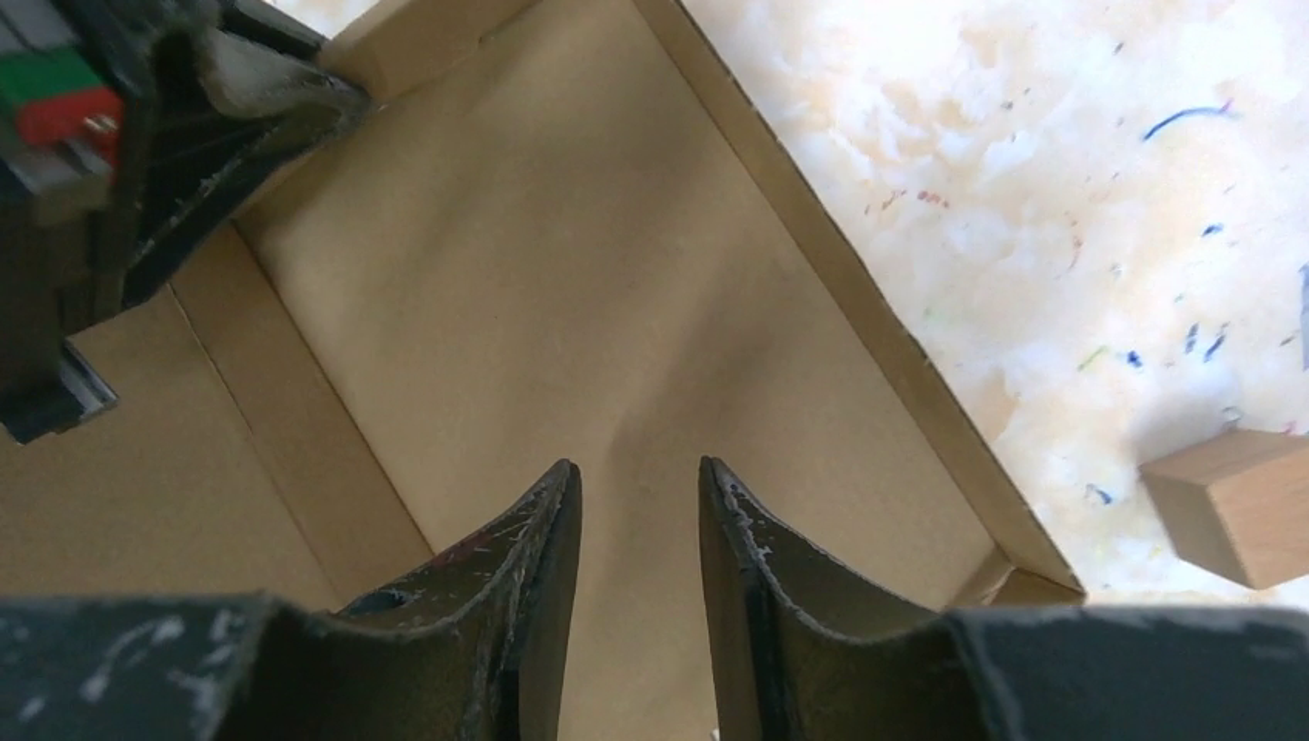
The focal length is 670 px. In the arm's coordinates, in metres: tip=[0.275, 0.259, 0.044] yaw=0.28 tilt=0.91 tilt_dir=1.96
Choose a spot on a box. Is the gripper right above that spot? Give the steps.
Box: pixel (547, 278)
Spot straight below the gripper: (652, 456)
Gap right in the image ≈ -0.029 m
Gap up in the image ≈ 0.047 m
Image right, in the arm's axes = (cos(yaw), sin(yaw)) = (cos(0.28), sin(0.28)) = (0.961, 0.276)
Image up, in the arm's axes = (-sin(yaw), cos(yaw)) = (-0.276, 0.961)
Move = gap right × image right + gap up × image up = -0.029 × (0.961, 0.276) + 0.047 × (-0.276, 0.961) = (-0.041, 0.037) m
New position = tip + move = (0.275, 0.259) + (-0.041, 0.037) = (0.234, 0.296) m
Length of the move = √((-0.041)² + 0.037²) = 0.055 m
Lined up (within 0.02 m)? 0.055 ≥ 0.02, so no
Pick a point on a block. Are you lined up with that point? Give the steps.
Block: pixel (1229, 485)
Spot straight below the gripper: (652, 456)
Gap right in the image ≈ 0.123 m
Gap up in the image ≈ -0.002 m
Image right, in the arm's axes = (cos(yaw), sin(yaw)) = (cos(0.28), sin(0.28)) = (0.961, 0.276)
Image up, in the arm's axes = (-sin(yaw), cos(yaw)) = (-0.276, 0.961)
Move = gap right × image right + gap up × image up = 0.123 × (0.961, 0.276) + (-0.002) × (-0.276, 0.961) = (0.119, 0.032) m
New position = tip + move = (0.275, 0.259) + (0.119, 0.032) = (0.394, 0.291) m
Length of the move = √(0.119² + 0.032²) = 0.123 m
Lined up (within 0.02 m)? 0.123 ≥ 0.02, so no
